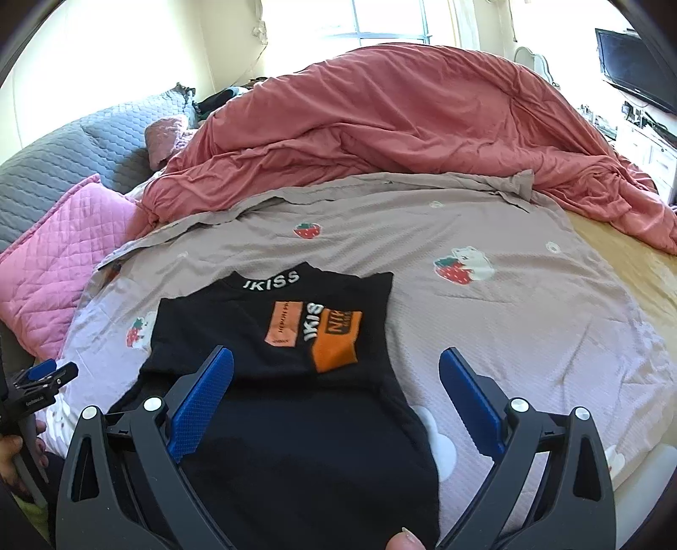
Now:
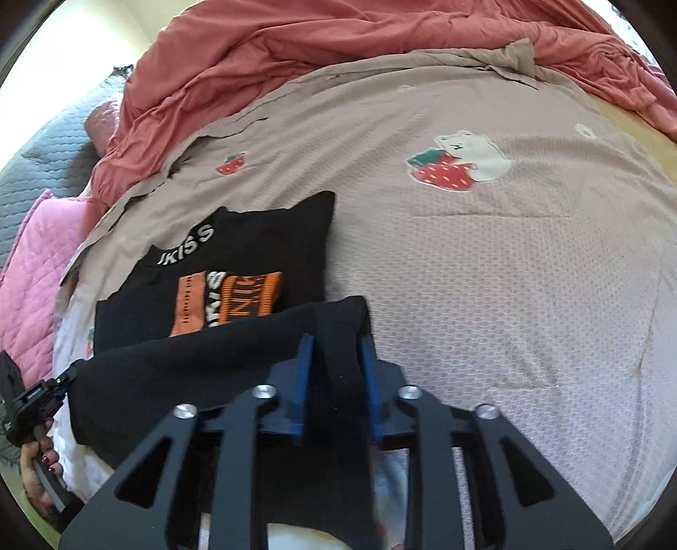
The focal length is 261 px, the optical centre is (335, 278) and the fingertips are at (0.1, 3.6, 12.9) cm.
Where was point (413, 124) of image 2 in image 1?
[440, 237]
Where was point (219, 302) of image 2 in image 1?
[318, 322]
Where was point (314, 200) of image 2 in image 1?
[382, 276]
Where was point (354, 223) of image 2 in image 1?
[401, 294]
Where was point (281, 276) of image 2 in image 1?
[362, 314]
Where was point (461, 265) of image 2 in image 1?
[461, 323]
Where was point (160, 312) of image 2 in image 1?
[251, 321]
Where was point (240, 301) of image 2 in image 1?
[334, 323]
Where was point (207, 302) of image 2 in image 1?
[305, 321]
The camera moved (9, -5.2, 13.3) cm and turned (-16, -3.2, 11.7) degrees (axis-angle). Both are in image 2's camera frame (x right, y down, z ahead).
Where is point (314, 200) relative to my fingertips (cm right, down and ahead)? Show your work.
Match in image 1: (382, 276)
Lens distortion: small
With the camera's turn undone = (382, 276) rotated by (16, 3.2, -11.7) degrees = (391, 189)
Shift in x = 391 - 314 = 77 px
Pixels from centre = 391 - 335 = 56 px
Depth = (focal length * move right - pixels from centre * move ahead) / shift = (261 * 9 - 56 * 13.3) / 77 = (2349 - 744.8) / 77 = 1604.2 / 77 = 20.8 cm
Right of the camera: about -1.8 cm
Down from the camera: about -6.4 cm
Offset = (right, down, depth) - fingertips = (-1.8, -6.4, 20.8) - (0.1, 3.6, 12.9) = (-1.9, -10.0, 7.9) cm
Is that point where the fingertips would close? no
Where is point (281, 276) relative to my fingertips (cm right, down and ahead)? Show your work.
Match in image 1: (362, 314)
Lens distortion: small
With the camera's turn undone = (362, 314) rotated by (16, 3.2, -11.7) degrees = (376, 233)
Shift in x = 376 - 281 = 95 px
Pixels from centre = 376 - 335 = 41 px
Depth = (focal length * move right - pixels from centre * move ahead) / shift = (261 * 9 - 41 * 13.3) / 95 = (2349 - 545.3) / 95 = 1803.7 / 95 = 19.0 cm
Right of the camera = (x - centre x) * depth / focal length = (281 - 335) * 19.0 / 261 = -3.9 cm
Down from the camera = (y - centre y) * depth / focal length = (276 - 278) * 19.0 / 261 = -0.1 cm
Offset = (right, down, depth) - fingertips = (-3.9, -0.1, 19.0) - (0.1, 3.6, 12.9) = (-4.0, -3.7, 6.1) cm
Is that point where the fingertips would close? no
